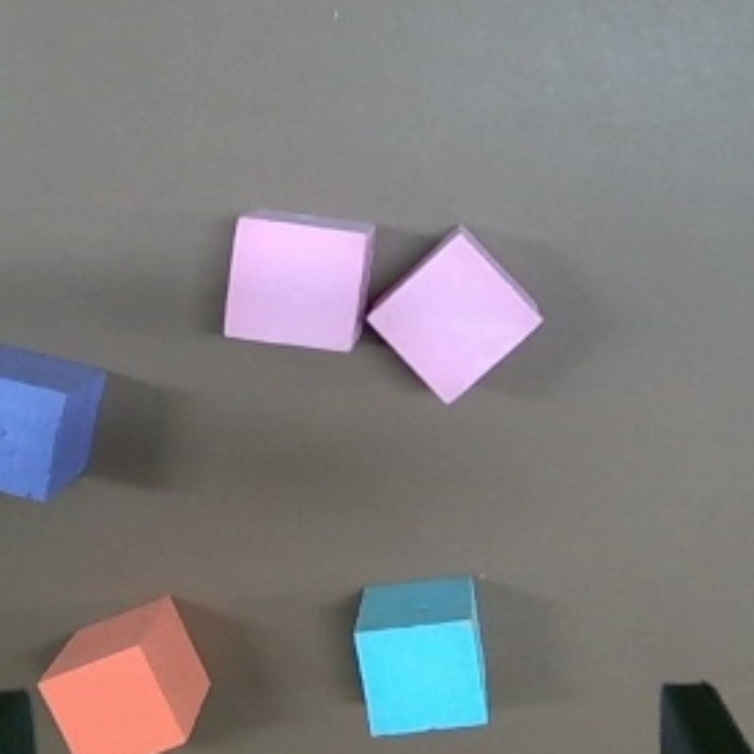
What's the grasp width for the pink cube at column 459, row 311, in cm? 6.3 cm
